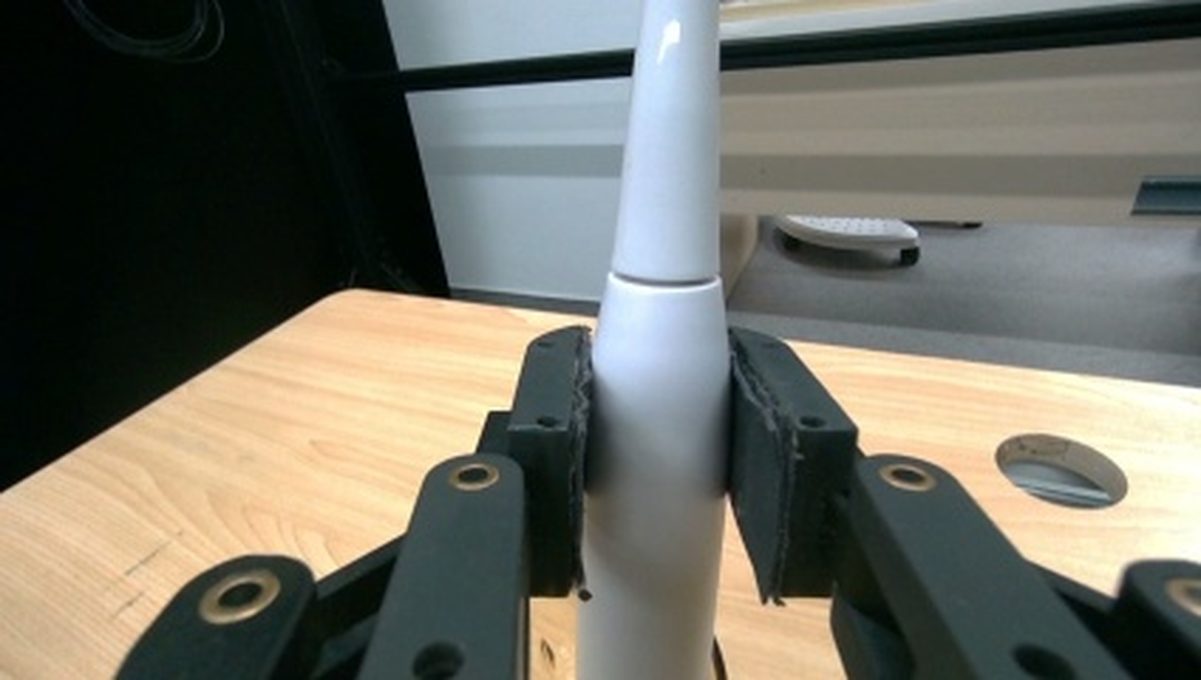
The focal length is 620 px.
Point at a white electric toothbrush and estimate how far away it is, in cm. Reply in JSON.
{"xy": [661, 349], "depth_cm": 8.9}
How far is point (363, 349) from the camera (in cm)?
47.0
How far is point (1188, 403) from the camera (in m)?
0.31
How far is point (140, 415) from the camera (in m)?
0.43
